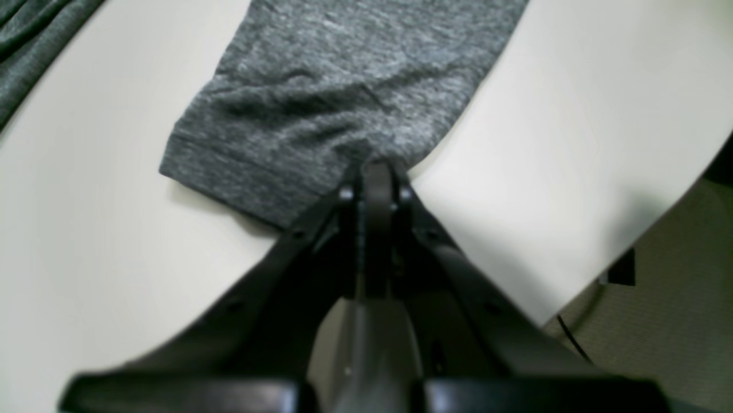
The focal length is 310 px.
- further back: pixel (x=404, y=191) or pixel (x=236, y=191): pixel (x=236, y=191)
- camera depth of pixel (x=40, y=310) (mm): 151
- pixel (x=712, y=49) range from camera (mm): 137
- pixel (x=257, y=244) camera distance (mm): 146
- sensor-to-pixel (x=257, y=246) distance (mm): 146
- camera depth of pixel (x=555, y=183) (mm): 140
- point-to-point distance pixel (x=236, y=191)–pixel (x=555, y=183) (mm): 145
